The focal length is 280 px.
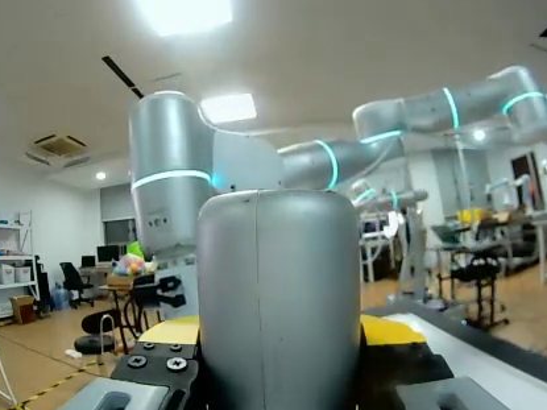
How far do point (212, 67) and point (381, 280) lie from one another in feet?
13.262

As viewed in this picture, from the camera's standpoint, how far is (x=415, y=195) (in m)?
1.885

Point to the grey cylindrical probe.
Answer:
(277, 306)

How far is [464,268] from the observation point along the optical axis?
2.065 metres

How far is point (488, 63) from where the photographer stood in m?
2.257

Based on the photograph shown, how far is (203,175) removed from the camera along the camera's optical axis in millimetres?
308

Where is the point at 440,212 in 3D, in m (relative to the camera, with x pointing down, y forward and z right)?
(0.174, 4.801, 3.286)

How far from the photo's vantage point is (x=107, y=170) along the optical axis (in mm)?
4344

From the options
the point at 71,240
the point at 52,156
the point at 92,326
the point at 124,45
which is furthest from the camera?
the point at 71,240

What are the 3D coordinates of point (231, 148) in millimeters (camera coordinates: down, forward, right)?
(-76, 368, -57)

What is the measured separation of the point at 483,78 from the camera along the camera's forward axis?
258.2cm

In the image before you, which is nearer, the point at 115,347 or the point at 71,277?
the point at 115,347

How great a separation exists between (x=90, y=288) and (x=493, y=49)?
7104mm

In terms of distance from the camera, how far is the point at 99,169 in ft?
13.775

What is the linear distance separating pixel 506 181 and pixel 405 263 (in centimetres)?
351.0

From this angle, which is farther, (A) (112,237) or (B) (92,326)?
(A) (112,237)

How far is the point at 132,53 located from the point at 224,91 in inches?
45.82

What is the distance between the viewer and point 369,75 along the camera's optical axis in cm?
273.6
